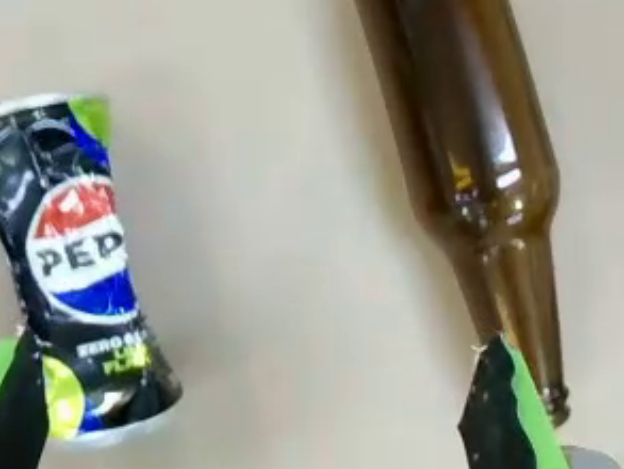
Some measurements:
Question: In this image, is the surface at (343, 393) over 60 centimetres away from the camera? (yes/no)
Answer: no

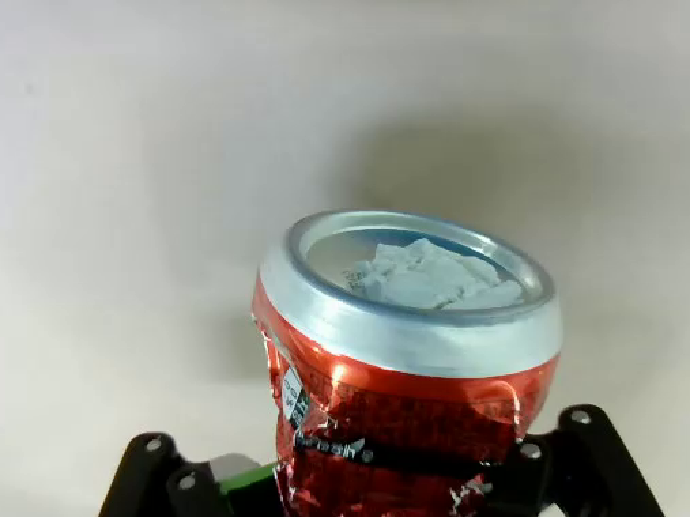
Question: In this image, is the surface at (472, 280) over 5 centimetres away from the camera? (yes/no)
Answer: yes

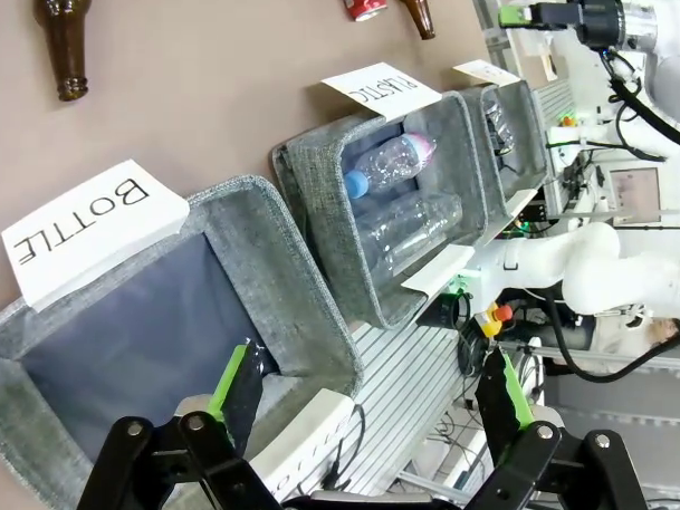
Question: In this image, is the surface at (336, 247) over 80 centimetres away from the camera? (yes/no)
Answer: no

